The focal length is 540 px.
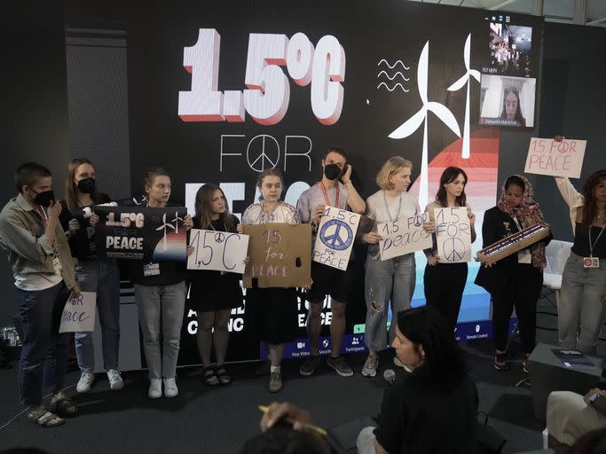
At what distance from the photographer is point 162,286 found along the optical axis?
3.81 meters

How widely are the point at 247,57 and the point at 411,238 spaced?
1907 mm

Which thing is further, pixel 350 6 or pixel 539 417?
pixel 350 6

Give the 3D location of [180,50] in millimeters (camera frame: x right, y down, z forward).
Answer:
(-935, -1353, 4113)

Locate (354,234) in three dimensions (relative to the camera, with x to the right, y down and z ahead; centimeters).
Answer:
(38, 6, 401)

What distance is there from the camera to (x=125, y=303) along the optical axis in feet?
14.1

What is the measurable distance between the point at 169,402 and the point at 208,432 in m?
0.54

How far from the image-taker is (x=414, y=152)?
15.8 ft

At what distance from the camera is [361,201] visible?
424 cm

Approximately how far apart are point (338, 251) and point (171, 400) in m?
1.64

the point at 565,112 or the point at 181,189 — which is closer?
the point at 181,189

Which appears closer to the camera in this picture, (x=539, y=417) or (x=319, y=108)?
(x=539, y=417)

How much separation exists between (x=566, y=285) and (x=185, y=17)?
356 centimetres

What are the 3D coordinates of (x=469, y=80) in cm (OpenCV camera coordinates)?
(152, -134, 488)

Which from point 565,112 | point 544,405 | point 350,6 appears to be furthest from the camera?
point 565,112

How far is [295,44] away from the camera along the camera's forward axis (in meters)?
4.34

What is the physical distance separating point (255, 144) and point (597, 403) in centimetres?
298

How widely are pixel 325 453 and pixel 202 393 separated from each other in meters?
3.06

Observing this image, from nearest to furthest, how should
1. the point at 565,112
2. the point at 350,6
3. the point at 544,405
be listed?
the point at 544,405
the point at 350,6
the point at 565,112

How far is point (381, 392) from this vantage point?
162 inches

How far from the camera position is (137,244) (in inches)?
145

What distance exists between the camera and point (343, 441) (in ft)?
9.53

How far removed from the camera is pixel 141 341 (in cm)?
438
